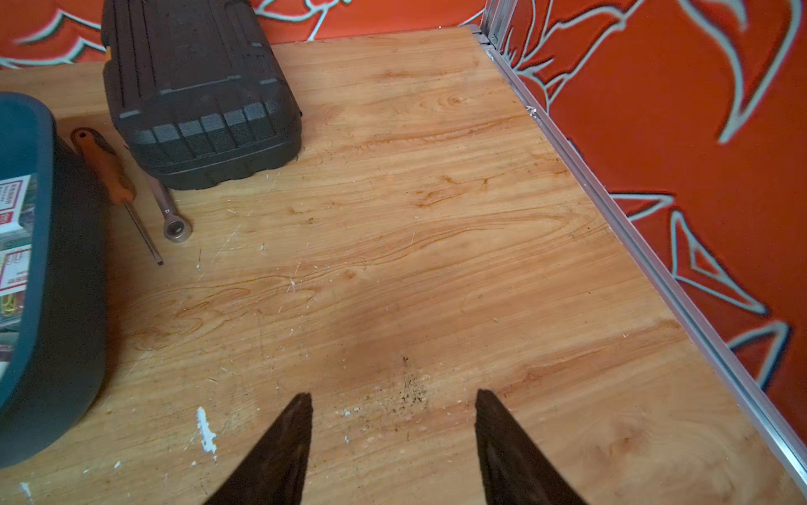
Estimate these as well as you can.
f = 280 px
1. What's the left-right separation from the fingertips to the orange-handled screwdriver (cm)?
27.3 cm left.
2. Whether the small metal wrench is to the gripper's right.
No.
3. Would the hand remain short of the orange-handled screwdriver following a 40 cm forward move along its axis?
No.
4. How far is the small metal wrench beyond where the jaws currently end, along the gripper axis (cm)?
16.3 cm.
